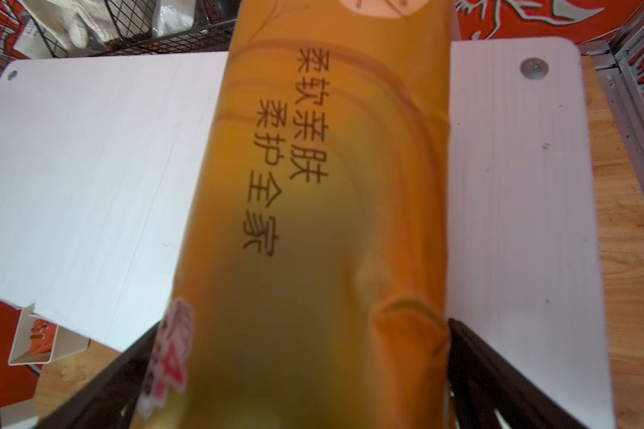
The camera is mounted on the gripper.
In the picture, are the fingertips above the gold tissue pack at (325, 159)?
No
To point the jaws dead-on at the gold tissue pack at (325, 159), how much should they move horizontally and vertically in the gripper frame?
0.002 metres right, 0.061 metres up
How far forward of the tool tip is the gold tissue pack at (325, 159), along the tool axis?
0.006 metres
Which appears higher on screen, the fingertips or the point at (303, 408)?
The fingertips
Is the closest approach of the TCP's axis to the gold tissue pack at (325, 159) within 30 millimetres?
No
